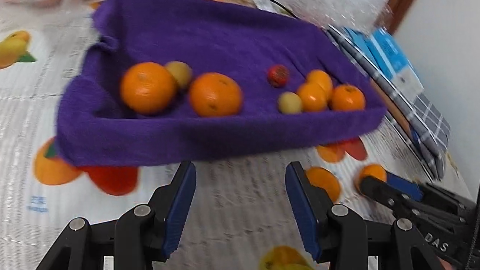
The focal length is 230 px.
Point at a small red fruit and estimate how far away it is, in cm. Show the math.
Pixel: (278, 75)
Opposite edges: (278, 64), (278, 87)
Size in the image = 87 - 64 = 23 px
Real size ≈ 2.5 cm
Depth = focal length · real size / size in the image = 230 · 2.5 / 23 = 25.0 cm
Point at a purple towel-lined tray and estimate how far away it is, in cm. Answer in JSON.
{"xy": [178, 144], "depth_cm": 14.2}
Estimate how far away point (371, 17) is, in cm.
54.9
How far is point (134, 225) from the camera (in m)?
0.07
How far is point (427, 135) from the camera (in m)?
0.26
